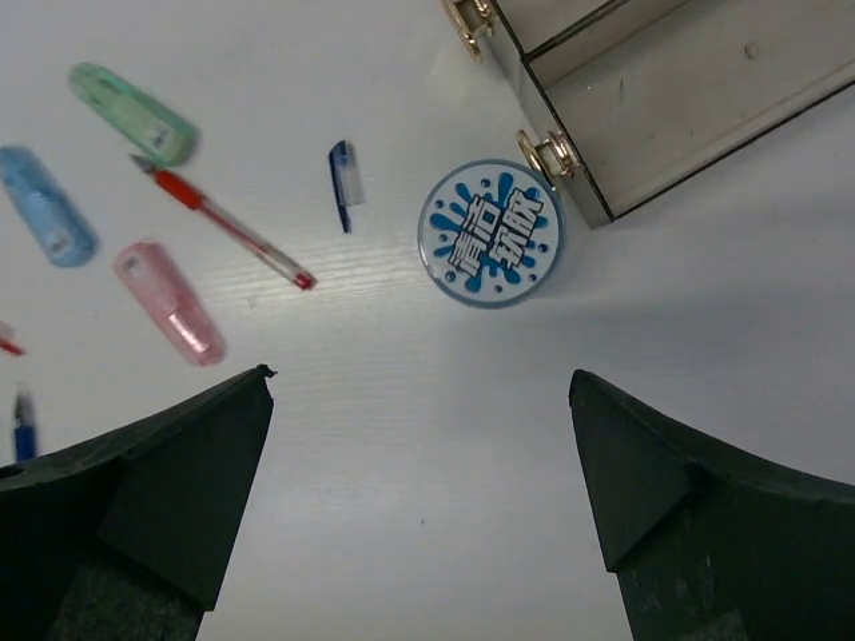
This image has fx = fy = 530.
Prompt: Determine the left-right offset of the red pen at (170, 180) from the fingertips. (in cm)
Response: Roughly 15.6 cm left for the red pen at (170, 180).

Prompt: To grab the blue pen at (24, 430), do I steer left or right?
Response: That's left.

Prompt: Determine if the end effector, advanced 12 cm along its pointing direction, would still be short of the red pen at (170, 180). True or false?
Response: True

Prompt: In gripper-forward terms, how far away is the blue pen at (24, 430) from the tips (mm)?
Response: About 83 mm along the axis.

